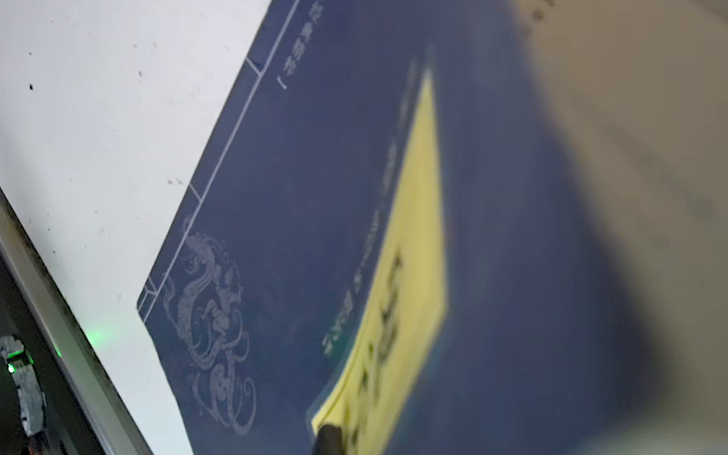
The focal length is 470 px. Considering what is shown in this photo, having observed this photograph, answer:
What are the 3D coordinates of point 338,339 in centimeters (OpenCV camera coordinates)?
(-0.7, 2.7, 12.7)

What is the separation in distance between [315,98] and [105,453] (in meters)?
0.223

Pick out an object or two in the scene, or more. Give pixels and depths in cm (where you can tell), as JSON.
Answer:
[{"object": "loose navy paperback", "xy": [330, 130], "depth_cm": 11.8}, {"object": "yellow title label", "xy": [408, 259]}]

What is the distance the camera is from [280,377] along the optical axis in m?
0.146

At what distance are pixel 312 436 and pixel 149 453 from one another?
13.8 centimetres

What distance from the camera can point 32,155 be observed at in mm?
258

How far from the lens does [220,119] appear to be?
0.154 meters

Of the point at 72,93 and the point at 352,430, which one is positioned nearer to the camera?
the point at 352,430

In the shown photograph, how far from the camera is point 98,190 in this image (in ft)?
0.712

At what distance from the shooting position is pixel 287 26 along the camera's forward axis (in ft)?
0.415

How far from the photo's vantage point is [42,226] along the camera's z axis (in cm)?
26.4

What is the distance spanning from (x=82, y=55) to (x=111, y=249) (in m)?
0.086

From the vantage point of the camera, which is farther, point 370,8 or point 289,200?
point 289,200

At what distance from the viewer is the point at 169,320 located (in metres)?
0.191

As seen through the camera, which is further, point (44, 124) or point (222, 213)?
point (44, 124)

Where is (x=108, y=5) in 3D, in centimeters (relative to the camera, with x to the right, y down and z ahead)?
(-10.9, -8.8, 18.7)

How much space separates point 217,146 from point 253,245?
0.035 metres

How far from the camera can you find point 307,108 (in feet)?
0.407
